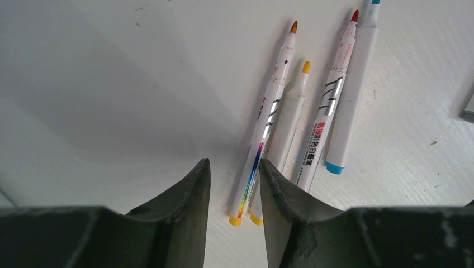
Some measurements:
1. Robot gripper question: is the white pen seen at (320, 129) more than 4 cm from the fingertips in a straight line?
Yes
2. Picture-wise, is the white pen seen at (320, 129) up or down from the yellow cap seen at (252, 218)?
Up
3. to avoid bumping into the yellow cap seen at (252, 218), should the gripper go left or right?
Left
